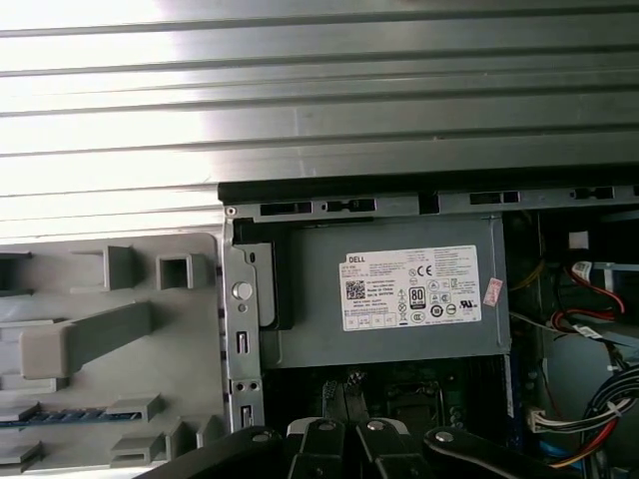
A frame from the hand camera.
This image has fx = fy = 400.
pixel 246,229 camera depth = 0.207 metres
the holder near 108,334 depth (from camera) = 0.285 metres
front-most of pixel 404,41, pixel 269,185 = pixel 269,185
